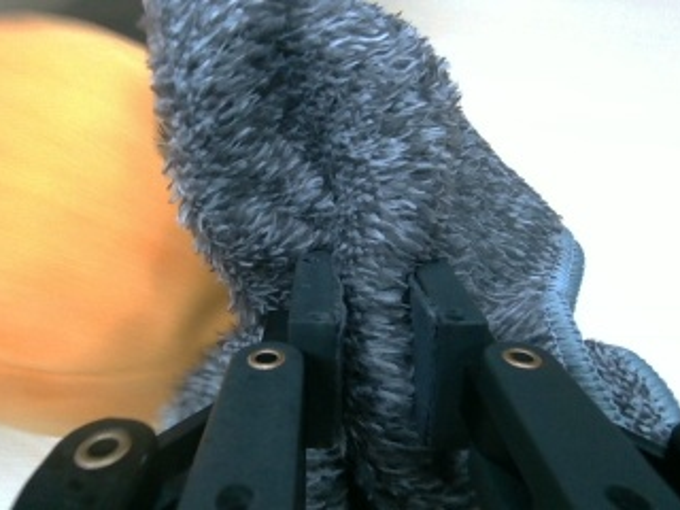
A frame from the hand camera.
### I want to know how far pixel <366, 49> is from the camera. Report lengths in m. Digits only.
0.097

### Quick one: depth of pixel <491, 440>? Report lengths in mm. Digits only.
68

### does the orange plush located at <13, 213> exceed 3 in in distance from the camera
Yes

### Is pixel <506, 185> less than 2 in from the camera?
No

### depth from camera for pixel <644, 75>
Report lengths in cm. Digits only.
25.2

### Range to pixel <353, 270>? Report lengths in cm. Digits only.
9.2

